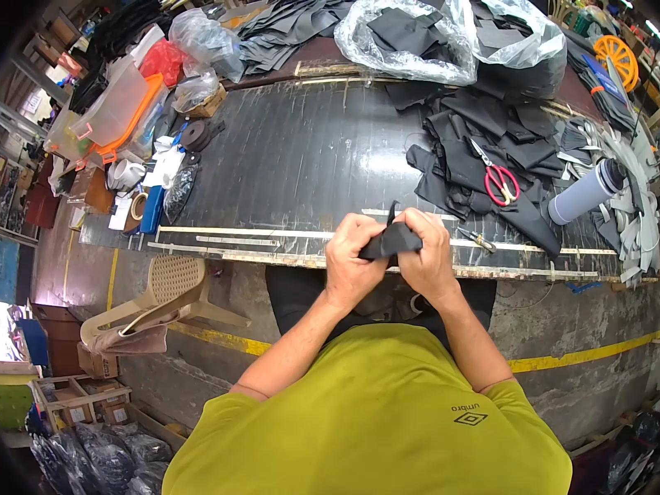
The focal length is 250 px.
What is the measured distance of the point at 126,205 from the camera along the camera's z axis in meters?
0.694

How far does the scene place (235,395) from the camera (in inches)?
12.00

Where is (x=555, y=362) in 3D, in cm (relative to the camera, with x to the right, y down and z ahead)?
(131.0, 66.9, 91.4)

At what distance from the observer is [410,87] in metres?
0.627

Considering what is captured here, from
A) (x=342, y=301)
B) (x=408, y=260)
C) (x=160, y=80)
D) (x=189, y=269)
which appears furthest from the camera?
(x=189, y=269)

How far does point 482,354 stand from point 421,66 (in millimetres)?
626

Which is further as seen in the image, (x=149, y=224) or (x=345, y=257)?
(x=149, y=224)

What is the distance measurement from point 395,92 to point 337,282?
1.983 ft

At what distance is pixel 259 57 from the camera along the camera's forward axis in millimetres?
681

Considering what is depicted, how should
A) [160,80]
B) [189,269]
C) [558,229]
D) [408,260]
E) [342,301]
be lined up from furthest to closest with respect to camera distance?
[189,269]
[160,80]
[558,229]
[342,301]
[408,260]

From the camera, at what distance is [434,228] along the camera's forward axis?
30.8 centimetres

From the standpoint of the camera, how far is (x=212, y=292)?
143.8 centimetres

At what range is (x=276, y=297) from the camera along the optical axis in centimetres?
68.2

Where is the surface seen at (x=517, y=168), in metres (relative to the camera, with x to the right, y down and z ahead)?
(0.470, -0.207, 0.489)

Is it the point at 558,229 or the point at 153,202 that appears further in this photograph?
the point at 153,202

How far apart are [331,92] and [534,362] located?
164.9 centimetres

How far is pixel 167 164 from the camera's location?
0.700m

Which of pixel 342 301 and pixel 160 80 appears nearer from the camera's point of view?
pixel 342 301

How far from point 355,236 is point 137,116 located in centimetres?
83.1

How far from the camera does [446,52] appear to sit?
0.540 meters

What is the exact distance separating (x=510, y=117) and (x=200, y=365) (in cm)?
194.8

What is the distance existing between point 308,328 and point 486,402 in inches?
10.85

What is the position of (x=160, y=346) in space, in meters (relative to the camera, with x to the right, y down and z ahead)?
(-0.627, 0.352, 0.723)
